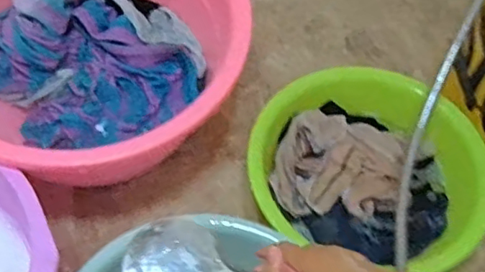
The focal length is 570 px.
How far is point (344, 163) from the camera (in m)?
0.83
